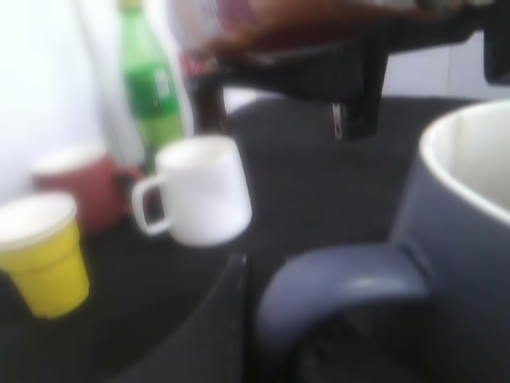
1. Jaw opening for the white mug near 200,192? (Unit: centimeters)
About 11.1 cm.
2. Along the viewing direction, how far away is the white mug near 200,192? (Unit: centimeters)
About 36.2 cm.
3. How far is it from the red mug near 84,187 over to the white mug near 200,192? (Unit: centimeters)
About 12.9 cm.
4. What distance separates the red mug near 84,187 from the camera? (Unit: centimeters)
About 40.0 cm.
